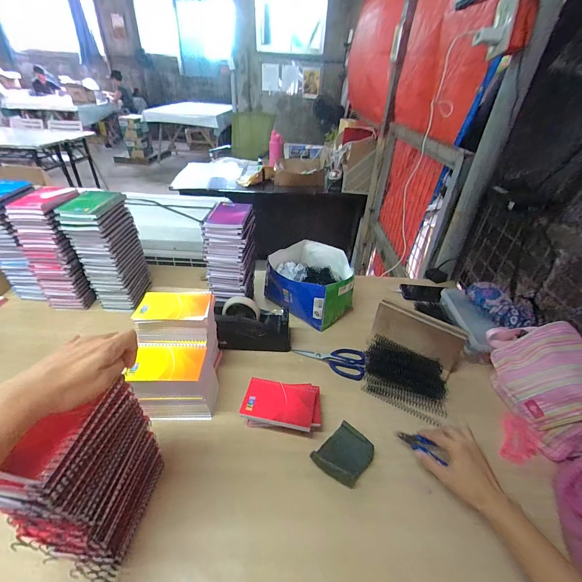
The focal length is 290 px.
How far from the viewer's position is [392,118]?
5.953 ft

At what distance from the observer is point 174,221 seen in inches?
42.89

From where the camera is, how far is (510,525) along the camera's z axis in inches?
15.88

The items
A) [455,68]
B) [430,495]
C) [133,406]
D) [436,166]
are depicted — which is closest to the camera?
[133,406]

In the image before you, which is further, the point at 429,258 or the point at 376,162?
the point at 376,162

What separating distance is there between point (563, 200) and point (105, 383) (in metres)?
0.873

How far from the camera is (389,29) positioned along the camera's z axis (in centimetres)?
184.0

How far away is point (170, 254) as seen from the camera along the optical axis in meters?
1.032

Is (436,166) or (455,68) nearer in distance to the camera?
(455,68)

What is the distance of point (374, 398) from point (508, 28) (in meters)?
0.870

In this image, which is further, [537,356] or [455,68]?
[455,68]

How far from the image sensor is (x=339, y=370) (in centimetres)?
68.3

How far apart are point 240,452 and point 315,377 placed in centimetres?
22.4

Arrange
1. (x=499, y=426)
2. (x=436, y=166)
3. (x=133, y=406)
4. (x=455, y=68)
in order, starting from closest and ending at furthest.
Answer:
(x=133, y=406) → (x=499, y=426) → (x=455, y=68) → (x=436, y=166)

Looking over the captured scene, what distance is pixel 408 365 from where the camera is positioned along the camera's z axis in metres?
0.684

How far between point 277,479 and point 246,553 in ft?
0.350

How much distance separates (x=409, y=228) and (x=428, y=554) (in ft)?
4.253

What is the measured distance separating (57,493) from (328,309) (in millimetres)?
613

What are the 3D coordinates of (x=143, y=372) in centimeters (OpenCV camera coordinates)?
(-25.8, 14.3, 51.3)

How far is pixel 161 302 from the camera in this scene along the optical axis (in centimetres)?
58.7

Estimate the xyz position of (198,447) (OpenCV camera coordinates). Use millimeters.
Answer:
(-164, 277, 523)

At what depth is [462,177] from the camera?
0.951 meters

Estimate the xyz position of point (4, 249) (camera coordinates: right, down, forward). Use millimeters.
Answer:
(-732, -106, 752)
